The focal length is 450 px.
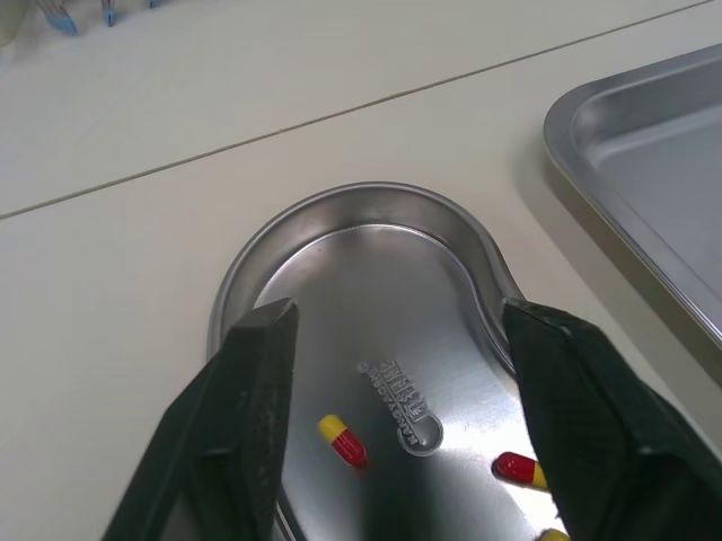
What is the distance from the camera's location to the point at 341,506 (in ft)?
0.469

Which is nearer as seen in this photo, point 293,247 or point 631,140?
point 293,247

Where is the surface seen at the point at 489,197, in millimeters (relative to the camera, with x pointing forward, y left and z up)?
(213, -60, 35)

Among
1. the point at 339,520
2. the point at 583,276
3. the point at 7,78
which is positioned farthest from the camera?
the point at 7,78

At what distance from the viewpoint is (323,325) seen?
180mm

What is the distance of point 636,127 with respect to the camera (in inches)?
8.92

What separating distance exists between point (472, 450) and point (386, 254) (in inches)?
3.41

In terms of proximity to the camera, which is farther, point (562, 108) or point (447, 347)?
point (562, 108)

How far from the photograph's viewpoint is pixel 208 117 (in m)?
0.272

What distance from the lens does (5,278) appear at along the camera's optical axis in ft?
0.692

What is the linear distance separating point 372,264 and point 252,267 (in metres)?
0.051

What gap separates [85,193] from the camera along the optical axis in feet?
0.796

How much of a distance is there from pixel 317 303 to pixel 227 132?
0.451ft

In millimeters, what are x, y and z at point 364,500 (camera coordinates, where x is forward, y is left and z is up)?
(144, 0, -75)

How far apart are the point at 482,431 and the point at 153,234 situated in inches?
6.88

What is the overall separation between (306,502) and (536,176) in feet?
0.581

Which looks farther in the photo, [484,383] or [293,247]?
[293,247]

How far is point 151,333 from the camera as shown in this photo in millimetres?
183

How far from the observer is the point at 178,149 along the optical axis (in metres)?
0.257

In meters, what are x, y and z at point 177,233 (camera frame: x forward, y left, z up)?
(0.217, 0.092, 0.018)

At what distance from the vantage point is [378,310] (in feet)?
0.596

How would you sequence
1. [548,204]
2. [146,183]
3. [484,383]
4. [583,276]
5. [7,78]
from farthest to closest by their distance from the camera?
[7,78] → [146,183] → [548,204] → [583,276] → [484,383]

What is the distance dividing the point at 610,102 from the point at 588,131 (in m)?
0.018
